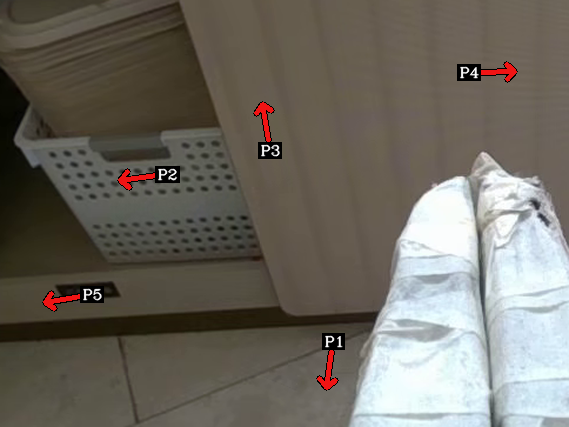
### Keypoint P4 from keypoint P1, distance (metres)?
0.424

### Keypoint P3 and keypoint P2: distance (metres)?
0.251

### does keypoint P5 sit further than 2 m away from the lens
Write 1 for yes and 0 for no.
0

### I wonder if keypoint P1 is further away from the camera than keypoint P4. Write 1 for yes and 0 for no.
1

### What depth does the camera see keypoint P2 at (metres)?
0.870

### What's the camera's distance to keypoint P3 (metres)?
0.685

